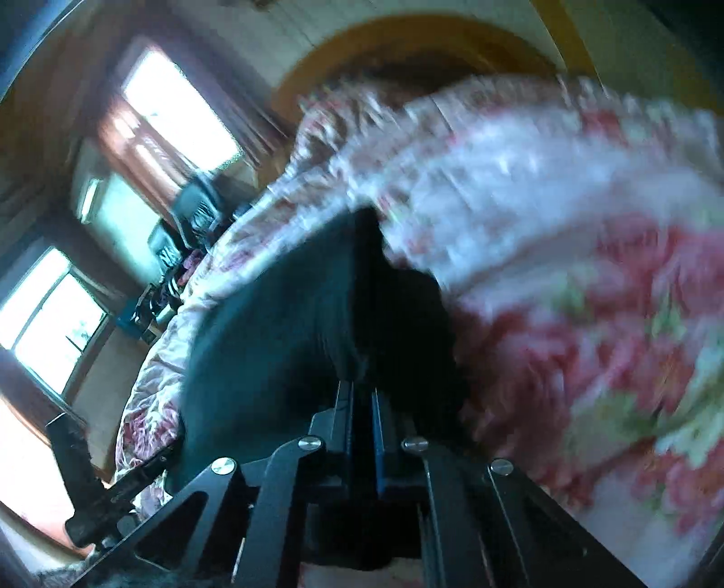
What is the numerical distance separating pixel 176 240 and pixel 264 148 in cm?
125.1

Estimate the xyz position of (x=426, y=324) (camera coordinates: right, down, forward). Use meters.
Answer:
(0.038, 0.005, 0.156)

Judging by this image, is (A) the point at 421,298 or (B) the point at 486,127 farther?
(B) the point at 486,127

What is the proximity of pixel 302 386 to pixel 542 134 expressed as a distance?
352 millimetres

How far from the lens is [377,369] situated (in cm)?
12.2

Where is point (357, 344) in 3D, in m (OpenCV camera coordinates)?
(-0.001, 0.013, 0.127)

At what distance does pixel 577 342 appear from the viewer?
4.30 inches

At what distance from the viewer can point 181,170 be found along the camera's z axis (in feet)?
5.727

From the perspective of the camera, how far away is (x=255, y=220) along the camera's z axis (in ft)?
2.314

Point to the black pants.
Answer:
(290, 326)

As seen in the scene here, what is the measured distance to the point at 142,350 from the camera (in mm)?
2641

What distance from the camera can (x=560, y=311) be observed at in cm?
12.5

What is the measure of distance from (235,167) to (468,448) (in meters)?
2.265

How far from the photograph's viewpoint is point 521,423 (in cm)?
11.3

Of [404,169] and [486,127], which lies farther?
[404,169]

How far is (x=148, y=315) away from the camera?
2328 mm

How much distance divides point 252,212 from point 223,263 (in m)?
0.190

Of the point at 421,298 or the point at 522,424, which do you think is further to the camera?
the point at 421,298

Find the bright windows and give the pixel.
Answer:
(181,104)
